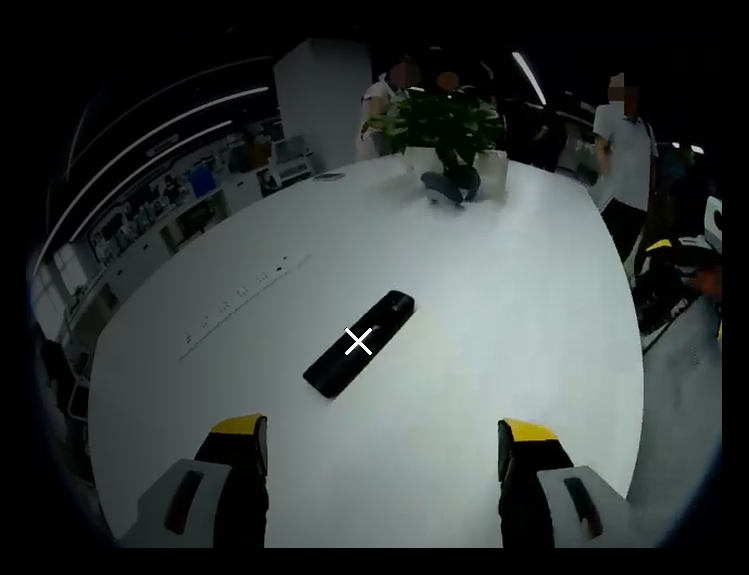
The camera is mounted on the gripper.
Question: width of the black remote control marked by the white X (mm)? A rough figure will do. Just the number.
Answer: 41

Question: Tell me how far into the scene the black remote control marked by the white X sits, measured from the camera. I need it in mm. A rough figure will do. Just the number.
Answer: 243

